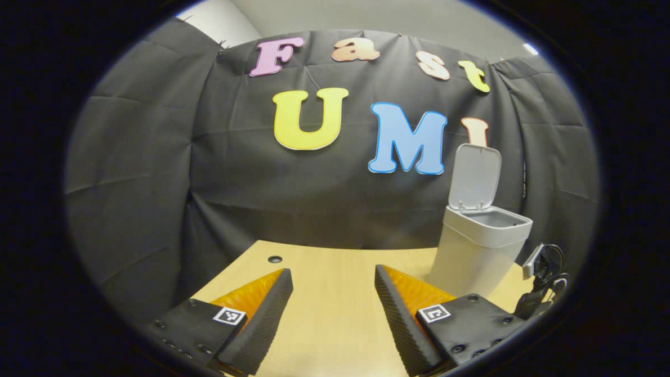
How far is the point at (199, 256) from where the picture was taken? -> 841 millimeters.
Looking from the camera, how much further away is the point at (290, 103) than the point at (302, 278)? -> 197 millimeters.
How far is the point at (479, 203) from me, looking through this camera? -> 478 millimeters.
what depth is the point at (406, 207) at -> 795 millimeters.
For this image, is the point at (268, 77) less than 520 millimeters away from the camera? -> Nope.
Roughly how far is the point at (268, 77) from the point at (479, 203) in the actual scene? -> 1152 millimeters.
The point at (199, 256) is how far from the point at (302, 278)? -> 828 millimeters.
What's the distance between the point at (406, 207) and the point at (280, 166)? -> 625 millimeters.
